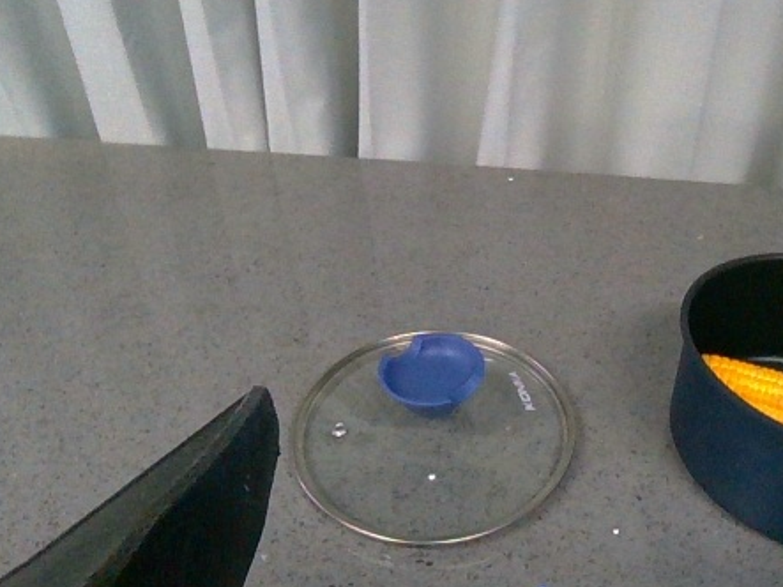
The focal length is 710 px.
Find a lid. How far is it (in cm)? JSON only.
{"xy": [432, 439], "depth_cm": 42.0}
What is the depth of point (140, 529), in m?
0.07
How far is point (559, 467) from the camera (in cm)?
40.1
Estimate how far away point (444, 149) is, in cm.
76.7
